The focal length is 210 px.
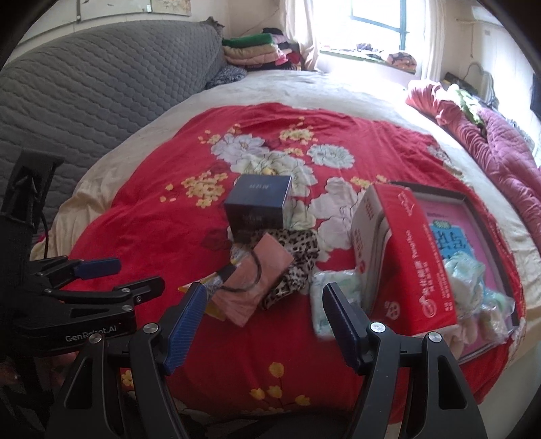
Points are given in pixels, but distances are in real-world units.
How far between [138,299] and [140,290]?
0.42 inches

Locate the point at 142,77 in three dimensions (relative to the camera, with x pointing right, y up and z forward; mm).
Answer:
(-532, 664, 593)

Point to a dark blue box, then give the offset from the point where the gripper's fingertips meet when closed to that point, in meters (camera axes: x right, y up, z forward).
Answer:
(259, 205), offset (-0.010, 0.066, 0.112)

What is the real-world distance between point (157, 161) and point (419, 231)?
1.666ft

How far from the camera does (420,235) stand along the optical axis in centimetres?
17.1

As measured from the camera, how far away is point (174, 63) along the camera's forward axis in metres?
0.765

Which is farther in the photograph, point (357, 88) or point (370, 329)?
point (357, 88)

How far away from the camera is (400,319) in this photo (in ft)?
0.432

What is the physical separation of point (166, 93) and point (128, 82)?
259mm

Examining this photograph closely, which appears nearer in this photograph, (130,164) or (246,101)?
(130,164)

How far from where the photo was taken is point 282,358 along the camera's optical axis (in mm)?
186

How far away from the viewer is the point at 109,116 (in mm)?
492

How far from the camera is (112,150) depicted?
0.524 m

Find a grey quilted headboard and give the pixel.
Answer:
(101, 101)

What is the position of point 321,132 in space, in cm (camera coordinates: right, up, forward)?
(14.7, 26.5, 50.1)

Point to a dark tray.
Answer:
(466, 199)

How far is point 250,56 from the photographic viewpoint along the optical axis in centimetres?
131.8

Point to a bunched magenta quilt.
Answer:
[490, 141]

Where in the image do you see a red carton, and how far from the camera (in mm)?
(406, 256), 156 mm

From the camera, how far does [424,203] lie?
1.005 feet

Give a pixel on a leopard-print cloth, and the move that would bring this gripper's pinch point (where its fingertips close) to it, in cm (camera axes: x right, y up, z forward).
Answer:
(298,267), offset (3.4, -0.3, 9.8)

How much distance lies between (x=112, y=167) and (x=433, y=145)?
978 mm

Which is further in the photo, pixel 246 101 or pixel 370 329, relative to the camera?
pixel 246 101
